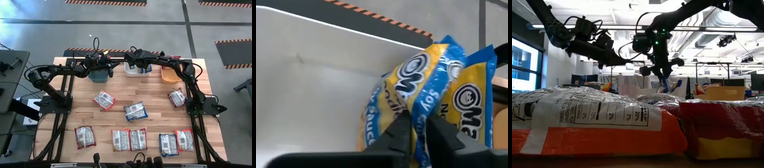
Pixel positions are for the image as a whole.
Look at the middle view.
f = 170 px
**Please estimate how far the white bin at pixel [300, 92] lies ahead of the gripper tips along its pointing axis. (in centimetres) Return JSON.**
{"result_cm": 7.1}

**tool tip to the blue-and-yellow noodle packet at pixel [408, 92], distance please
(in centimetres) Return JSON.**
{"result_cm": 2.0}

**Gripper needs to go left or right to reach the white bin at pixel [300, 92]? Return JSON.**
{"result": "left"}

